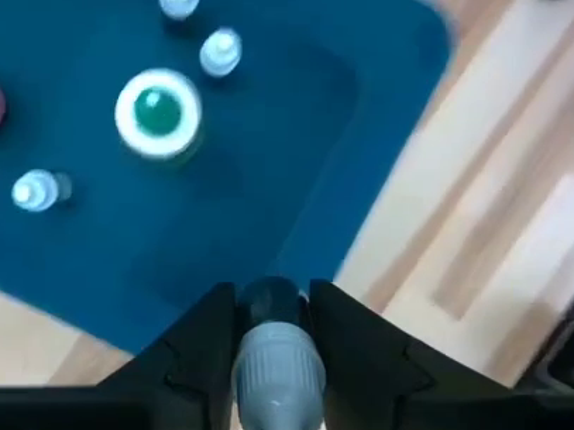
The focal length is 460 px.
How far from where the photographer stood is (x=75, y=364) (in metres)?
0.239

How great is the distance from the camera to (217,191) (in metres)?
0.248

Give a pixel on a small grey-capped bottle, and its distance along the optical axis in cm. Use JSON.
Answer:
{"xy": [275, 372], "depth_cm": 8.1}

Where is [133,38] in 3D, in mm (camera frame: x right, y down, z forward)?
(-81, -93, 234)

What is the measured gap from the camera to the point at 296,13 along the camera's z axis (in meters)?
0.250

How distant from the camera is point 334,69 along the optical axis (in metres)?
0.258

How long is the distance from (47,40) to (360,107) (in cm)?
17.1

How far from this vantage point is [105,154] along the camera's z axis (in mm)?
235

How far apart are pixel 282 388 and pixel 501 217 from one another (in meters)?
0.244

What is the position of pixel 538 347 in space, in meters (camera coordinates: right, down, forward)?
(0.153, 0.082, 0.296)

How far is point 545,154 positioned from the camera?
0.944 feet

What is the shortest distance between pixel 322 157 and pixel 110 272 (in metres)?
0.133

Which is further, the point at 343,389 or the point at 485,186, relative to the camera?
the point at 485,186

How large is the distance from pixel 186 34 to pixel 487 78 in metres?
0.173

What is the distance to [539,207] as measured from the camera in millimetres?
289

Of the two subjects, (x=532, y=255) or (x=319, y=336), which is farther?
(x=532, y=255)

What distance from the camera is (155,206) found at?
24.3 cm

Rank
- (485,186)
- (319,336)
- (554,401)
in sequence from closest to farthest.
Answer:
(554,401)
(319,336)
(485,186)
